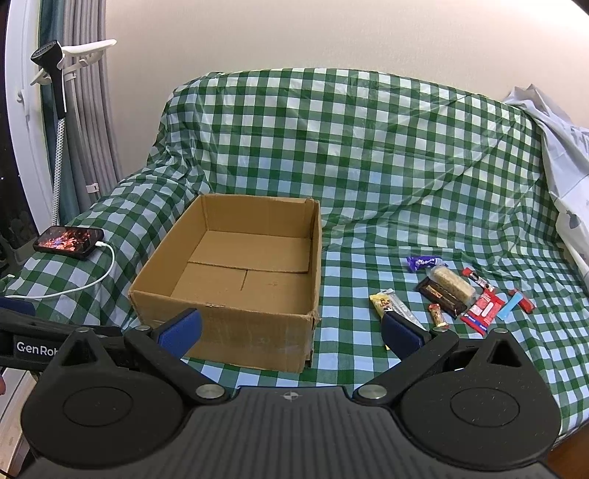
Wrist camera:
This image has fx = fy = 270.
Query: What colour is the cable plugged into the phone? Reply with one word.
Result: White
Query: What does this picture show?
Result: A black robot gripper faces an open cardboard box and a scattering of wrapped snacks on a surface draped in green-and-white checked cloth.
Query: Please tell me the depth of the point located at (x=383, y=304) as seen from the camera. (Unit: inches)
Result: 19.1
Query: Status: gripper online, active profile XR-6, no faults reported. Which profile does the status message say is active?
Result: Profile XR-6
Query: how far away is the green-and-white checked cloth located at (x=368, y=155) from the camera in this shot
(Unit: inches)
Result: 26.9
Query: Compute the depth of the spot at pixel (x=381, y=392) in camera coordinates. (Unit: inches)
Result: 2.2
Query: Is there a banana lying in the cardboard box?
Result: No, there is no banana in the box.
